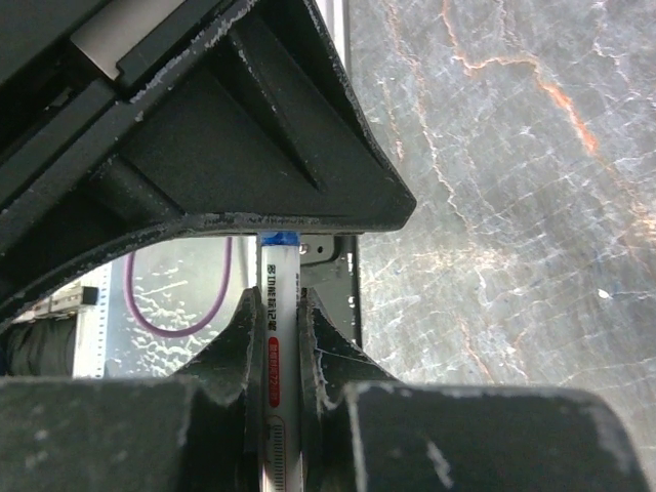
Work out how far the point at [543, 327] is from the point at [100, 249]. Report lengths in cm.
26 cm
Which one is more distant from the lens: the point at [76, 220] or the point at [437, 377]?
the point at [437, 377]
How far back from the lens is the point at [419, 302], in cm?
32 cm
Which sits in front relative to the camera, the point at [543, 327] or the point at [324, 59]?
the point at [324, 59]
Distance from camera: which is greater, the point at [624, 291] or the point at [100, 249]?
the point at [624, 291]
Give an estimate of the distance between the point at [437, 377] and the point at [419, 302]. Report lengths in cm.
5 cm
